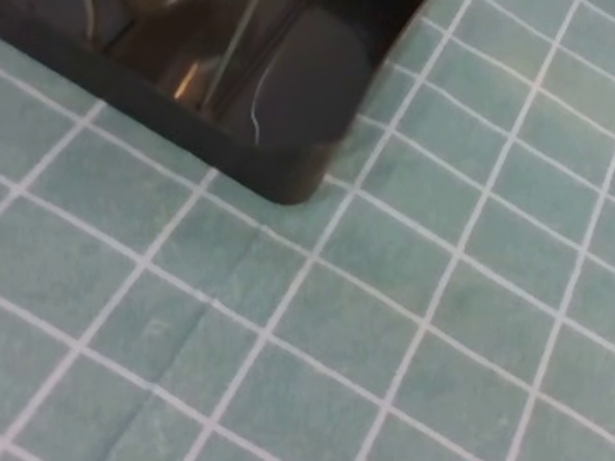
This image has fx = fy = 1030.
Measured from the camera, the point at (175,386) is 33 centimeters away.
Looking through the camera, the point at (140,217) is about 36 centimeters away.
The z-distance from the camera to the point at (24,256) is 34 centimeters.
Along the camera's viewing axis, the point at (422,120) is 44 centimeters out.
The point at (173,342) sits 33 centimeters from the camera.
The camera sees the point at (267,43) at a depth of 43 centimeters.
